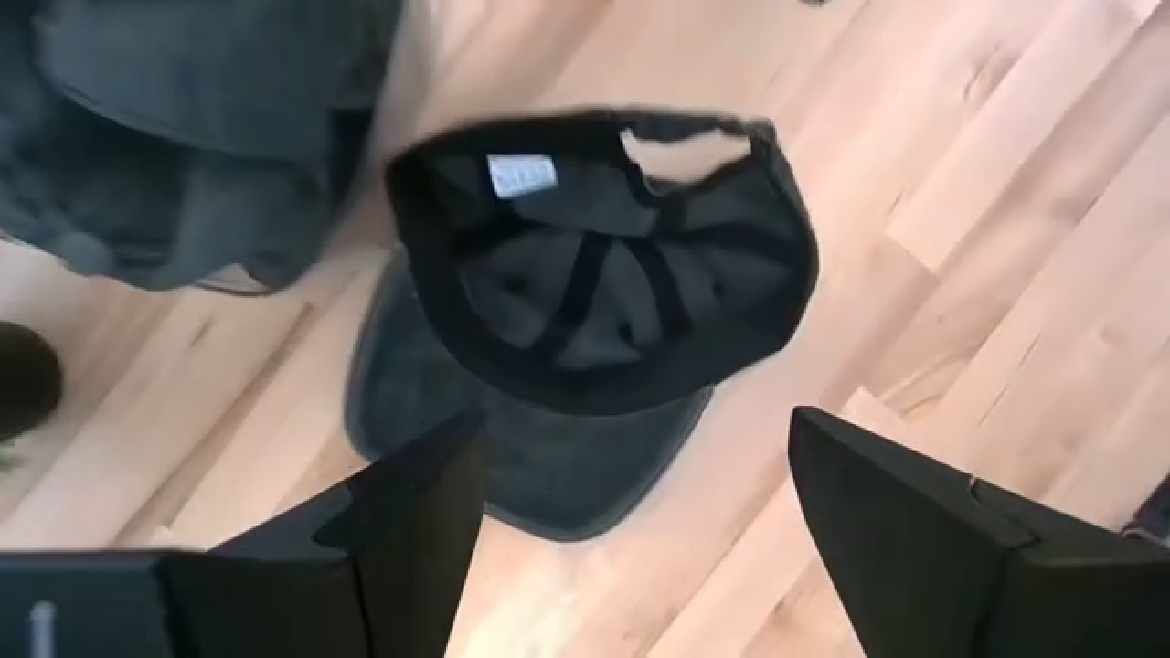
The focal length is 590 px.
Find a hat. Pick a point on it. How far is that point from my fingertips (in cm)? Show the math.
Where the fingertips would meet: at (644, 438), depth ≈ 11.0 cm
Hat: at (607, 282), depth ≈ 32.7 cm
Ahead = object depth - fingertip depth = 32.7 - 11.0 = 21.7 cm
Right of the fingertips ≈ 0.0 cm
Down from the fingertips ≈ -4.8 cm
Total distance = sqrt(ahead^2 + right^2 + down^2) = sqrt(21.7^2 + 0.0^2 + (-4.8)^2) = 22.2 cm
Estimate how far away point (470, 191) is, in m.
0.297
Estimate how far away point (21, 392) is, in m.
0.302
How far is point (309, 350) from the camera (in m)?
0.334
